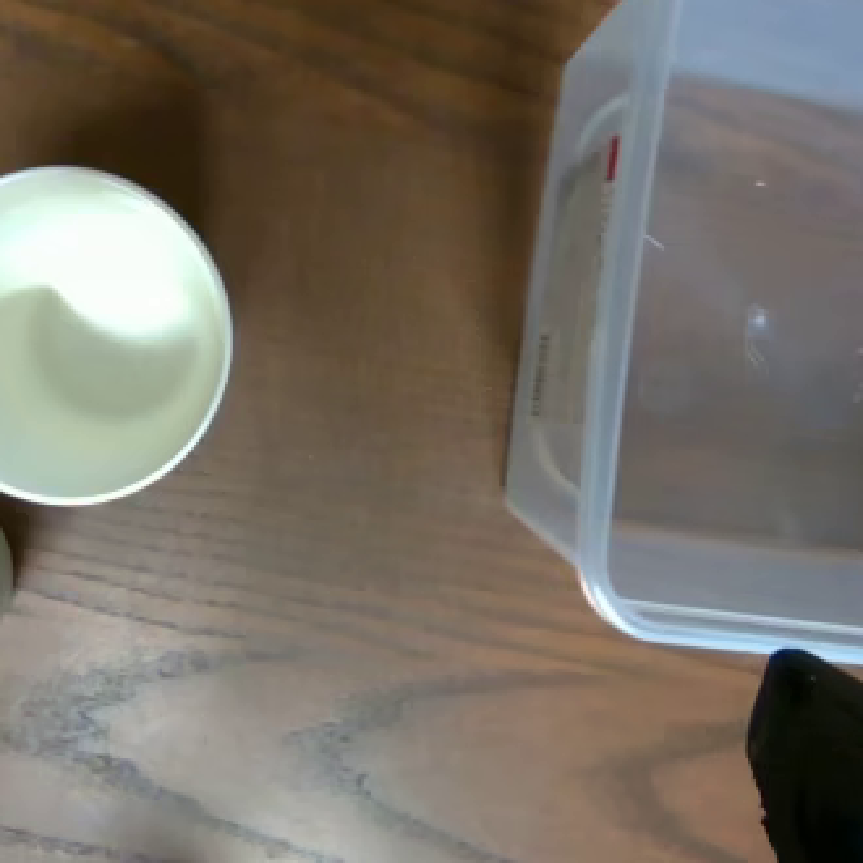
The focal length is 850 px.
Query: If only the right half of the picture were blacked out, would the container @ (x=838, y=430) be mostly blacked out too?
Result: yes
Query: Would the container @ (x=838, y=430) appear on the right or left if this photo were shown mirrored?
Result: left
